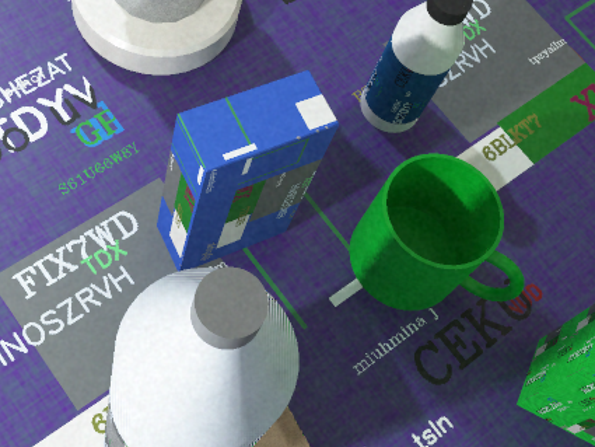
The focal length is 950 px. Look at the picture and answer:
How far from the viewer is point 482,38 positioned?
856mm

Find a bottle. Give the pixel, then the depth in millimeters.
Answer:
(417,59), 701 millimeters

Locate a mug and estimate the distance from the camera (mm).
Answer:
(436, 229), 765 mm

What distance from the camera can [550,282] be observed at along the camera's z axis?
0.771 m

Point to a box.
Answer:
(242,168)

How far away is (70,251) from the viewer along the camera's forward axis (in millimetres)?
698

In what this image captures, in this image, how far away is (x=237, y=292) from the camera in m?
0.382

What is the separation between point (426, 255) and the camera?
2.472 ft

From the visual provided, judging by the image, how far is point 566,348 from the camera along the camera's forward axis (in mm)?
679

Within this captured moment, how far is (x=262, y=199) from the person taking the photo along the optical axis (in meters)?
0.645

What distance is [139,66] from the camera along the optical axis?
757 millimetres
